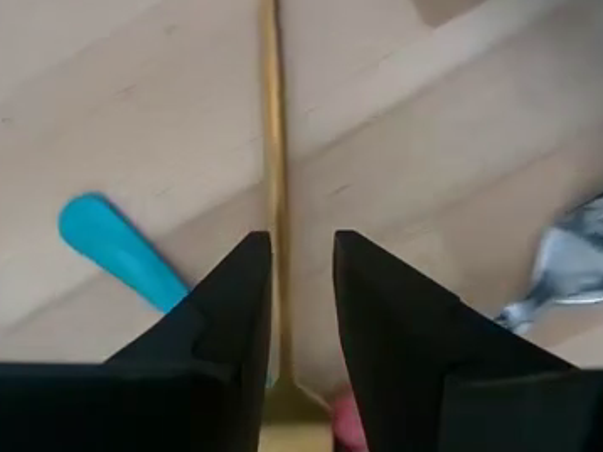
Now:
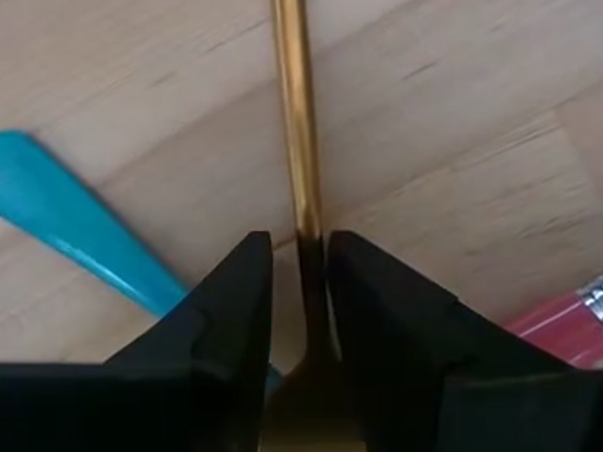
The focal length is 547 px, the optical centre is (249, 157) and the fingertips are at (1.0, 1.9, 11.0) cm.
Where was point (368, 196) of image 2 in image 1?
[313, 271]
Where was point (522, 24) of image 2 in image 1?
[420, 149]
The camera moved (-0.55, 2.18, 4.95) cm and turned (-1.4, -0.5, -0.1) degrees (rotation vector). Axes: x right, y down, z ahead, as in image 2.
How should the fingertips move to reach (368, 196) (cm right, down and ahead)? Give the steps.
Same point in image 1: (313, 271)
Lens distortion: small
With the camera's turn undone = (313, 271) rotated by (1.4, 0.5, 0.1) degrees = (317, 257)
Parallax in y = 257 - 196 = 61 px
Pixels from centre = 257 - 157 = 100 px
Depth = (focal length × move down - pixels from centre × move ahead) / parallax = (547 × 2.18 - 100 × 4.95) / 61 = (1192.46 - 495) / 61 = 697.46 / 61 = 11.4 cm
Right of the camera = (x - centre x) × depth / focal length = (368 - 249) × 11.4 / 547 = 2.5 cm
Down from the camera = (y - centre y) × depth / focal length = (196 - 157) × 11.4 / 547 = 0.8 cm
Offset = (right, down, depth) - fingertips = (2.5, 0.8, 11.4) - (1.0, 1.9, 11.0) = (1.5, -1.1, 0.4) cm
Between the fingers? maybe
